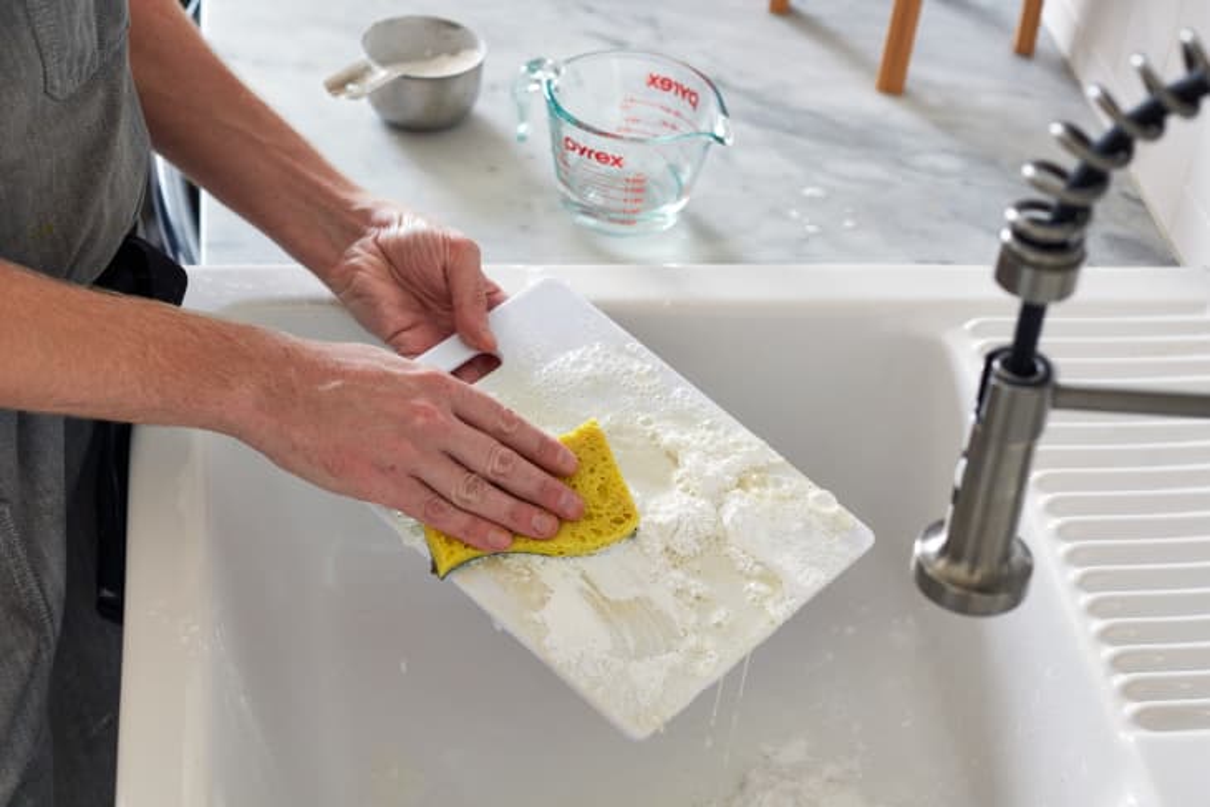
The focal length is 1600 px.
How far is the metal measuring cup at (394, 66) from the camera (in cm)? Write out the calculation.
Edges: (326, 79), (482, 78)
Actual span ≈ 13.4 cm
Apparent span = √((482 - 326)² + (79 - 78)²) = 156 px
Depth = focal length × actual span / apparent span = 1600 × 13.4 / 156 = 137.4 cm
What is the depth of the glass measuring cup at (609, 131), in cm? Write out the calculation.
Edges: (517, 136), (732, 136)
Actual span ≈ 17.2 cm
Apparent span = 732 - 517 = 215 px
Depth = focal length × actual span / apparent span = 1600 × 17.2 / 215 = 128.0 cm
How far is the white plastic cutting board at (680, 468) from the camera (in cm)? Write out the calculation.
Edges: (491, 311), (819, 591)
Actual span ≈ 26.0 cm
Apparent span = √((819 - 491)² + (591 - 311)²) = 431 px
Depth = focal length × actual span / apparent span = 1600 × 26.0 / 431 = 96.5 cm
